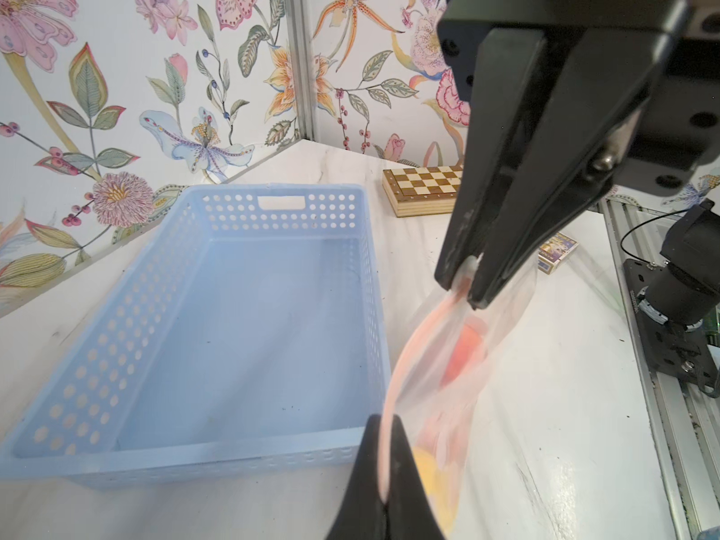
### Estimate the distance between the camera and the point at (93, 412).
A: 416 millimeters
B: 622 millimeters
C: 278 millimeters
D: 186 millimeters
C

### Find the depth of the point at (578, 263).
A: 103 millimeters
B: 954 millimeters
C: 454 millimeters
D: 216 millimeters
C

### Say which is more distant from the camera: the point at (527, 155) or the point at (299, 91).
A: the point at (527, 155)
B: the point at (299, 91)
B

### Which object, the point at (211, 297) or the point at (205, 434), has more distance to the camera?
A: the point at (205, 434)
B: the point at (211, 297)
B

### How far is the point at (638, 105) from me, looking through this camera?
A: 72 millimeters
B: 44 millimeters
A

